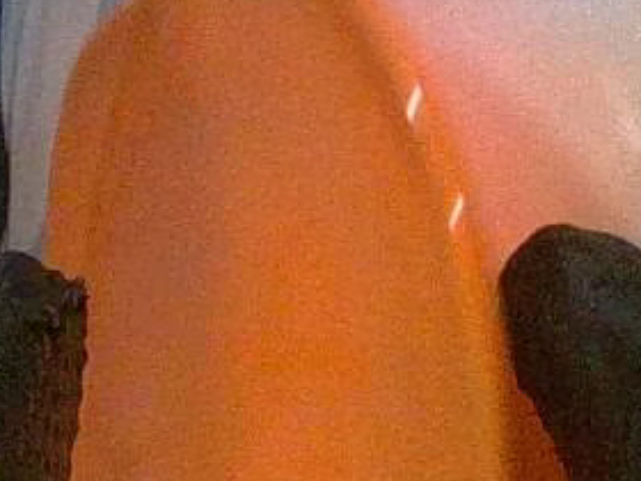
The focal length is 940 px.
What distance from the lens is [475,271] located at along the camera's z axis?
0.103 metres

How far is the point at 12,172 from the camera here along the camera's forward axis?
0.411 m

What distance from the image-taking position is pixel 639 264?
90 millimetres

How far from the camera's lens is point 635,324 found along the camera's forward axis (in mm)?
81

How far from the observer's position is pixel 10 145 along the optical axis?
1.394ft

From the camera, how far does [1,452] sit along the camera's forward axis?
7.1 centimetres

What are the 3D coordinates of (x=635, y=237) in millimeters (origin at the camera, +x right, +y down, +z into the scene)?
(31, 0, 95)

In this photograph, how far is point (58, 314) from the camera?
8.8 cm

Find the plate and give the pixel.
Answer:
(271, 365)

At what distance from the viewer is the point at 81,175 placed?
0.831 ft

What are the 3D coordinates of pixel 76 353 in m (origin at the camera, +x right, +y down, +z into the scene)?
(-0.025, 0.012, 0.095)
